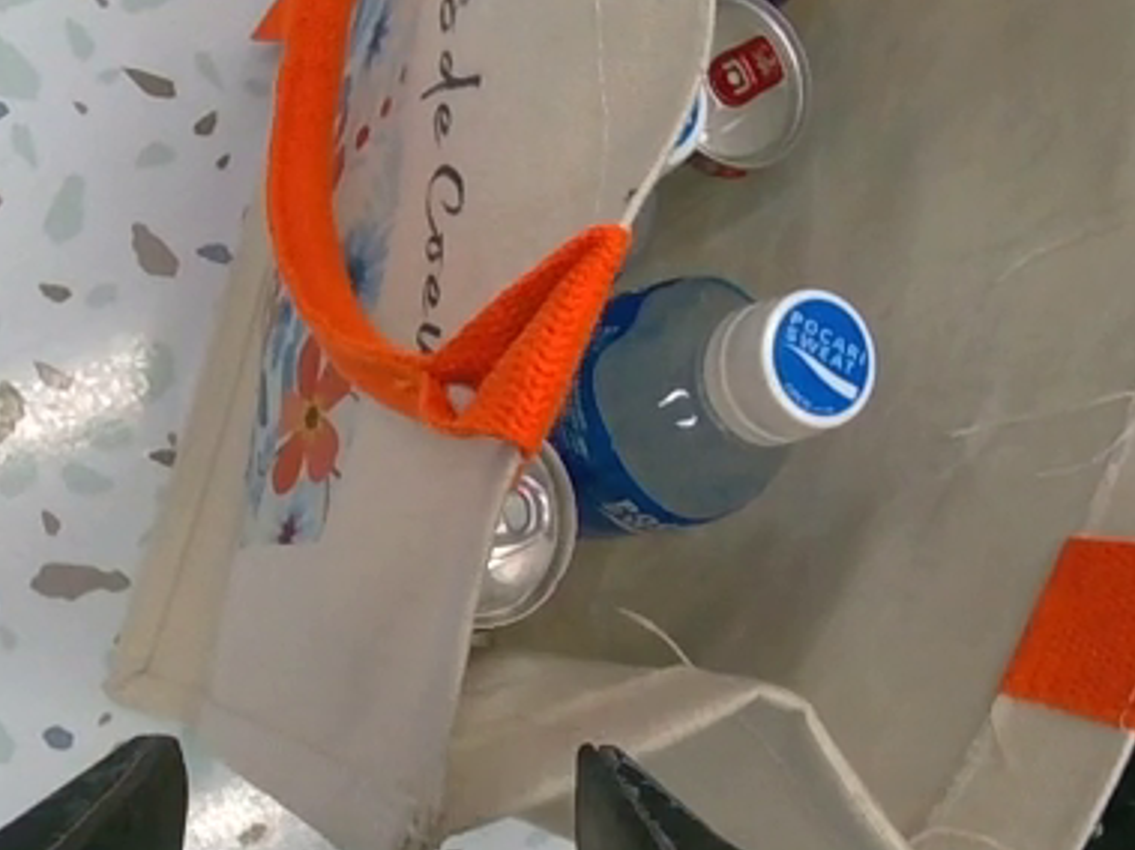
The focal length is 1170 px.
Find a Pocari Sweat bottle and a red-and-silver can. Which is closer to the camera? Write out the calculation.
Pocari Sweat bottle: at (705, 378), depth ~ 25.6 cm
Red-and-silver can: at (759, 64), depth ~ 32.7 cm
Comparison: 25.6 < 32.7
Closer: Pocari Sweat bottle
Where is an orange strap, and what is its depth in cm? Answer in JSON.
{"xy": [1112, 641], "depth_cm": 22.9}
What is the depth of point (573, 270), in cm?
17.3
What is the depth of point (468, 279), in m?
0.222
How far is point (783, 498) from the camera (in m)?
0.342
